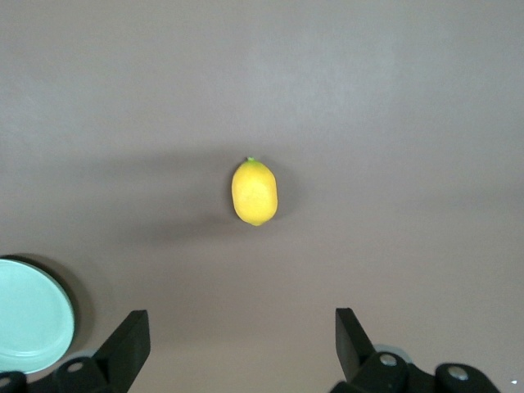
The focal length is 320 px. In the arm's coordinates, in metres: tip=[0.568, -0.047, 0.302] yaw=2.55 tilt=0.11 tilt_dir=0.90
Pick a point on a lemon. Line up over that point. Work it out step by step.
Lemon: at (254, 191)
Where the gripper would land: (255, 200)
Gap right in the image ≈ -0.002 m
Gap up in the image ≈ 0.012 m
Image right, in the arm's axes = (cos(yaw), sin(yaw)) = (cos(2.55), sin(2.55)) = (-0.830, 0.558)
Image up, in the arm's axes = (-sin(yaw), cos(yaw)) = (-0.558, -0.830)
Move = gap right × image right + gap up × image up = -0.002 × (-0.830, 0.558) + 0.012 × (-0.558, -0.830) = (-0.005, -0.011) m
Goal = tip + move = (0.568, -0.047) + (-0.005, -0.011) = (0.563, -0.058) m
Length of the move = √((-0.005)² + (-0.011)²) = 0.012 m
Already lined up (within 0.02 m)? 0.012 < 0.02, so yes
